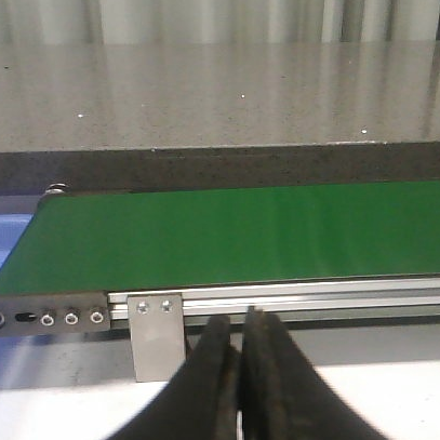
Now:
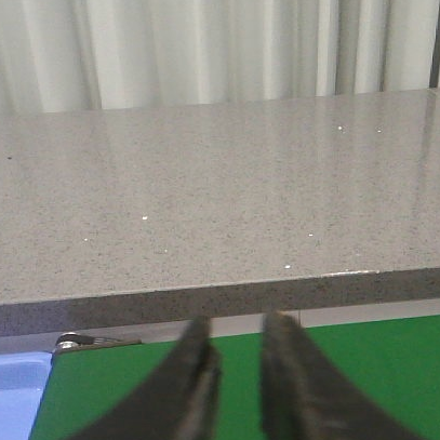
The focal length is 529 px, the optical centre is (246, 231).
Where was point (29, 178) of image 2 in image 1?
[25, 80]
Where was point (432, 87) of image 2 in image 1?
[439, 39]
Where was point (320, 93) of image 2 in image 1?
[326, 40]
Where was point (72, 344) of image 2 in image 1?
[61, 191]
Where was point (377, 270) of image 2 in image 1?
[385, 141]
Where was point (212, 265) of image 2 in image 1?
[211, 135]
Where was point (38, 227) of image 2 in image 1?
[31, 107]
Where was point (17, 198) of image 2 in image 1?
[12, 90]
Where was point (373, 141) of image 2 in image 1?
[380, 68]
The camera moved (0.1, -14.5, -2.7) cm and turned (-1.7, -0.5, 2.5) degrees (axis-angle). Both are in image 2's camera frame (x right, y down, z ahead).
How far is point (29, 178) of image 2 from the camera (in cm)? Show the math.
Same point in image 1: (25, 80)
Lens distortion: small
Corrected for the turn = (25, 80) rotated by (1.7, 0.5, -2.5) degrees = (22, 73)
Parallax in y = 73 - 178 = -105 px
Pixels from centre = 73 - 231 = -158 px
Depth = (focal length * move down - pixels from centre * move ahead) / parallax = (529 * (-14.5) - (-158) * (-2.7)) / (-105) = (-7670.5 - 426.6) / (-105) = -8097.1 / (-105) = 77.1 cm
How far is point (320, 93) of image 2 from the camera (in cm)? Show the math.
Same point in image 1: (326, 40)
Lens distortion: small
Corrected for the turn = (326, 40) rotated by (1.7, 0.5, -2.5) degrees = (323, 18)
Parallax in y = 18 - 93 = -75 px
Pixels from centre = 18 - 231 = -213 px
Depth = (focal length * move down - pixels from centre * move ahead) / parallax = (529 * (-14.5) - (-213) * (-2.7)) / (-75) = (-7670.5 - 575.1) / (-75) = -8245.6 / (-75) = 109.9 cm
